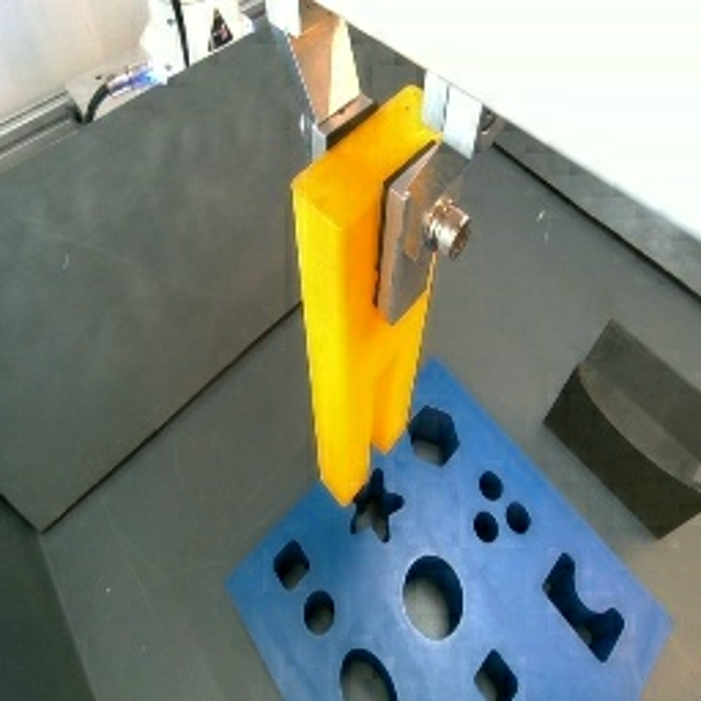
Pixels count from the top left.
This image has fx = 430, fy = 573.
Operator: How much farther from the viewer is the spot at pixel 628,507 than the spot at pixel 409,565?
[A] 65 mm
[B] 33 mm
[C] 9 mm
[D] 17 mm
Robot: [A] 65 mm
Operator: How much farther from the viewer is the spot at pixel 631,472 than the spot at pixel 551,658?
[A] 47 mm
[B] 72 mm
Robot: [B] 72 mm
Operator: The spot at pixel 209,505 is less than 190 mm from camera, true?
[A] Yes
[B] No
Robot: [B] No
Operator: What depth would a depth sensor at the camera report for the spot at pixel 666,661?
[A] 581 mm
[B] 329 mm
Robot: [B] 329 mm
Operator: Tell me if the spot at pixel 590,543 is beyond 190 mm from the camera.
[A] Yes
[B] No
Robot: [A] Yes
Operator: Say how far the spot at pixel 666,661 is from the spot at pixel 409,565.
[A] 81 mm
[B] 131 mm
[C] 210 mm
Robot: [C] 210 mm
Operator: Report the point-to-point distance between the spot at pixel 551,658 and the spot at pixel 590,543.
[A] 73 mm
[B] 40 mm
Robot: [A] 73 mm
